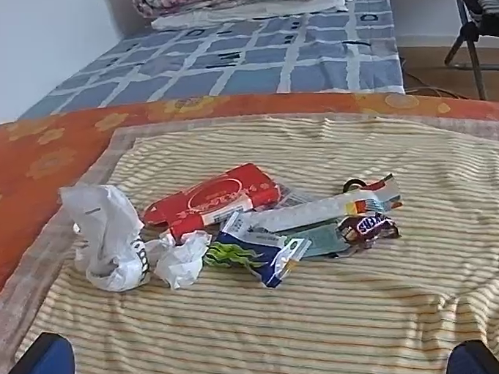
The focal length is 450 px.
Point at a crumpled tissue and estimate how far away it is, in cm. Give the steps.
Location: (181, 257)
Edges: (154, 273), (206, 253)
Apparent span = √((206 - 154)² + (273 - 253)²) = 56 px
Real span ≈ 5.8 cm
Depth = focal length · real span / apparent span = 450 · 5.8 / 56 = 46.6 cm
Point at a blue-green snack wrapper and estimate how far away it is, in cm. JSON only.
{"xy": [254, 257], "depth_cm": 44.8}
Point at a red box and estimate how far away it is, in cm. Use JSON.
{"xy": [214, 198], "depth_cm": 52.5}
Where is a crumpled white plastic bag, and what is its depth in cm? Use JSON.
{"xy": [104, 235], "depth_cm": 44.7}
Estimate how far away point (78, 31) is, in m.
1.359
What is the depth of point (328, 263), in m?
0.454
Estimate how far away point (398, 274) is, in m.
0.428
